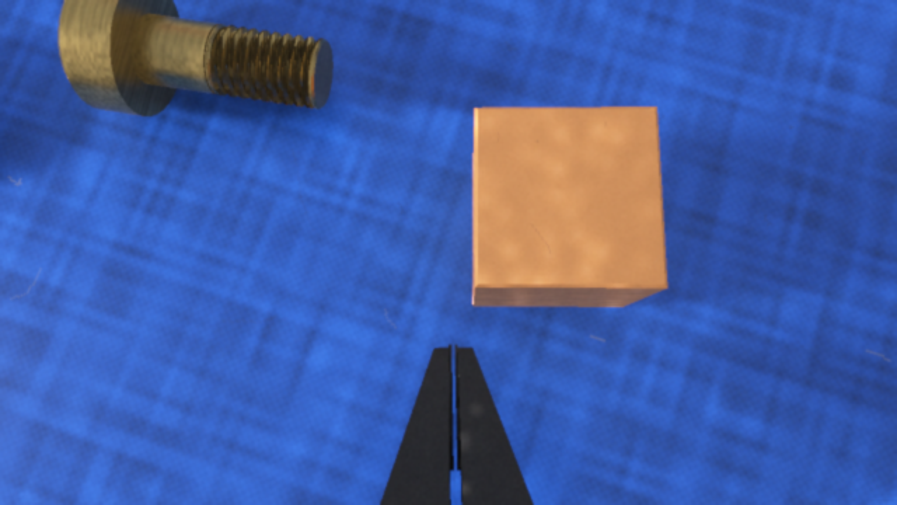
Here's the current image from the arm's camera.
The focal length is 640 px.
How big is the sideways gap from the hand to the cube at (568,206), and which way in cm? Round it. Write numbers in words.
three centimetres right

Relative to the gripper's current aim, how far over and up or down is the bolt at (182,55) in cm? Round it. Write numbers in words.
seven centimetres left, six centimetres up

Would the gripper have to move left or right to meet point (808,90)?
right

how much to move the arm left or right and up or down so it lines up with point (63,382)
In cm, please. Round it. Write numbers in words.
eleven centimetres left, three centimetres down

what's the in-plane offset to point (30,34) from the tool tip's line
In cm, please. Round it. Write numbers in words.
fourteen centimetres left, five centimetres up

